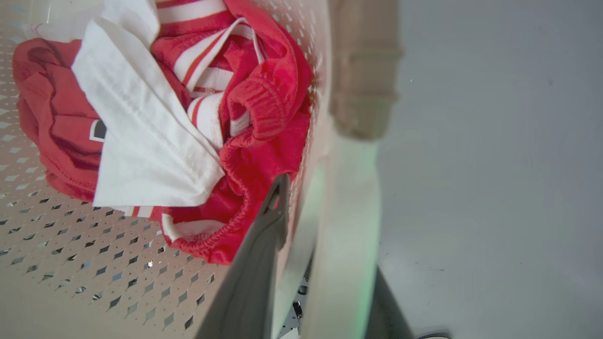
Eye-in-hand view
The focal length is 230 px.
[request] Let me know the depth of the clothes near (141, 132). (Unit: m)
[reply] 0.135 metres
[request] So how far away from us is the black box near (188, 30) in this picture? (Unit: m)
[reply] This image doesn't seem to have a black box in it.
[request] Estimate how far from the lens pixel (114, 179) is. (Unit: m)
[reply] 0.142 metres
